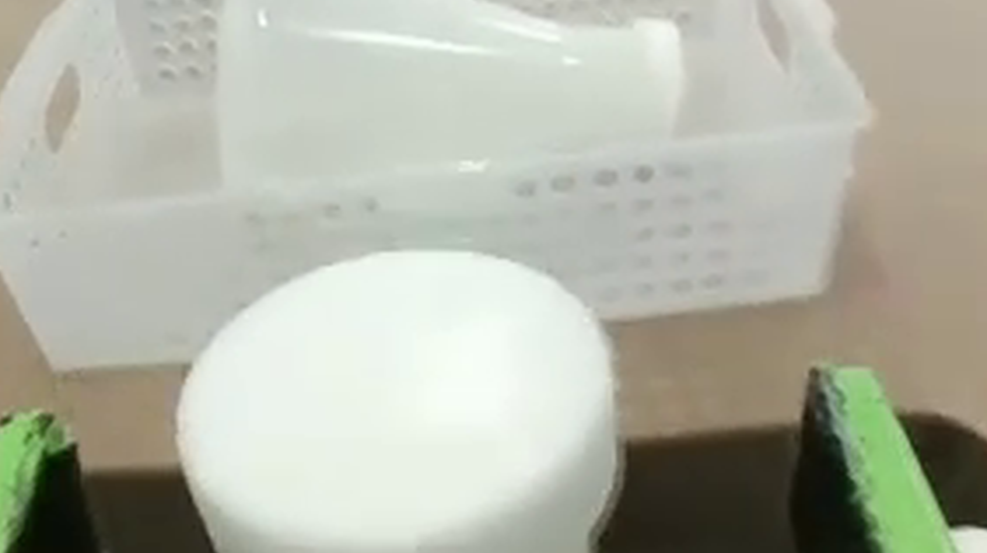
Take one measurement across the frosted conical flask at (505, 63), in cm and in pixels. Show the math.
Real size ≈ 16.6 cm
Edges: (218, 63), (680, 63)
Size in pixels = 680 - 218 = 462 px
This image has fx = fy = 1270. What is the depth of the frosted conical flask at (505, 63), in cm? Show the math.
Distance from the camera = focal length * real size / size in pixels = 1270 * 16.6 / 462 = 45.6 cm
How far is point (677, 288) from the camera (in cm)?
40.4
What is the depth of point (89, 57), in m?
0.52
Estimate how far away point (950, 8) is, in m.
0.57
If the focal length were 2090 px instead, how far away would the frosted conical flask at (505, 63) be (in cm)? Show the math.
Distance from the camera = focal length * real size / size in pixels = 2090 * 16.6 / 462 = 75.1 cm
